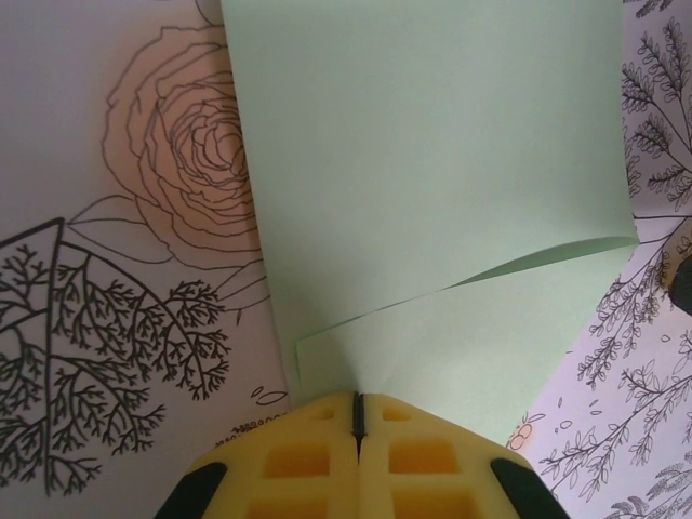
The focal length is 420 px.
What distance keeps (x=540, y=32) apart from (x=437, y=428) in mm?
89

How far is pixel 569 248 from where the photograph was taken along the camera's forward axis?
116mm

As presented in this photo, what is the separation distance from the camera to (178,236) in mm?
72

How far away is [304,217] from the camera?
81 mm

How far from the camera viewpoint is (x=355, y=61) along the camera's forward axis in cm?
7.9

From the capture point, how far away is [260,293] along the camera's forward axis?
0.264ft

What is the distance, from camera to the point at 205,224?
0.242 feet

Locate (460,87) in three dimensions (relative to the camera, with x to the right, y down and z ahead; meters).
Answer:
(0.024, -0.037, 0.090)

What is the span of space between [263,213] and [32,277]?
0.037m

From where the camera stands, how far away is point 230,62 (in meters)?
0.070

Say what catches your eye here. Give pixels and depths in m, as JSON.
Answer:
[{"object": "sheet", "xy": [433, 184], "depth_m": 0.092}]

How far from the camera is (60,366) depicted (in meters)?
0.069

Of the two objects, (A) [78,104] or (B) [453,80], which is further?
(B) [453,80]

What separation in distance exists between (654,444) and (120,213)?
0.192 meters

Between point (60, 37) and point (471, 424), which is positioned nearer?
point (60, 37)

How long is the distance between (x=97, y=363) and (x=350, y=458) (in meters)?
0.046

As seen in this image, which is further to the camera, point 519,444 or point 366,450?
point 519,444

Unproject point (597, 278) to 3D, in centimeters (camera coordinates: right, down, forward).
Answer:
(7.3, 0.5, 12.3)
